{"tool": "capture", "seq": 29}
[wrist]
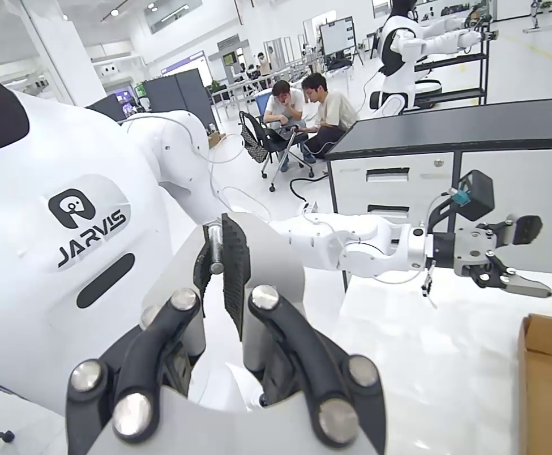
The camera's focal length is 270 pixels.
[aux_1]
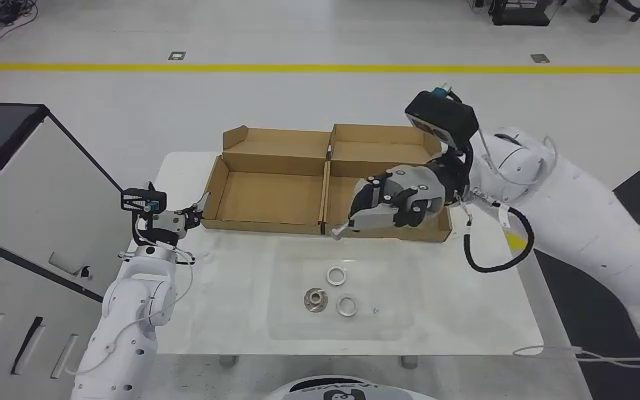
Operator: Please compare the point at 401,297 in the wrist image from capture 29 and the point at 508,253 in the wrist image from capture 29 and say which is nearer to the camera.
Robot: Of the point at 401,297 in the wrist image from capture 29 and the point at 508,253 in the wrist image from capture 29, the shallower in depth is the point at 401,297 in the wrist image from capture 29.
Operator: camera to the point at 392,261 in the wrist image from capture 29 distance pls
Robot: The image puts the point at 392,261 in the wrist image from capture 29 at a depth of 464 mm.
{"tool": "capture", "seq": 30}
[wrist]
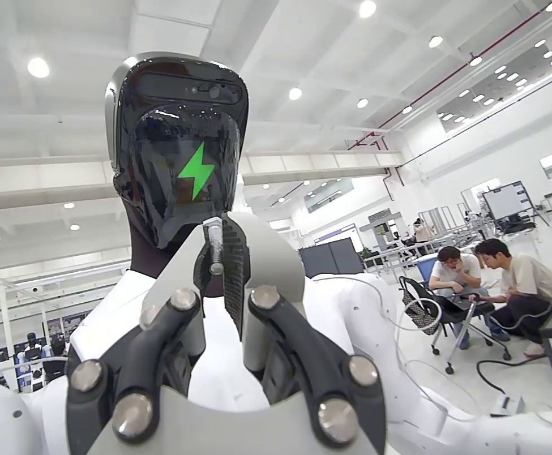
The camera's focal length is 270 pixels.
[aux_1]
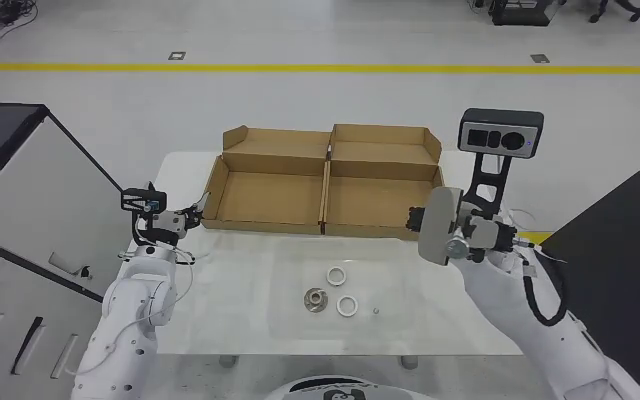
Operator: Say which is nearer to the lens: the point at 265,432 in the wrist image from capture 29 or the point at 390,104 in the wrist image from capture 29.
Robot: Between the point at 390,104 in the wrist image from capture 29 and the point at 265,432 in the wrist image from capture 29, the nearer to the camera turns out to be the point at 265,432 in the wrist image from capture 29.
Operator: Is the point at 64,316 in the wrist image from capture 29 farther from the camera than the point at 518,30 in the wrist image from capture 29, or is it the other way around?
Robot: Looking at the point at 64,316 in the wrist image from capture 29 and the point at 518,30 in the wrist image from capture 29, the one further back is the point at 518,30 in the wrist image from capture 29.
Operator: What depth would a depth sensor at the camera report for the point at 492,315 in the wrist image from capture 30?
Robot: The z-distance from the camera to the point at 492,315 in the wrist image from capture 30 is 2485 mm.
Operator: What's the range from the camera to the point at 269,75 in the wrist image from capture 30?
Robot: Looking through the camera, the point at 269,75 in the wrist image from capture 30 is about 4597 mm away.
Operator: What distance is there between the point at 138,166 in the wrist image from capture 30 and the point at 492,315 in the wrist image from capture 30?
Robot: The distance of the point at 138,166 in the wrist image from capture 30 from the point at 492,315 in the wrist image from capture 30 is about 3103 mm.
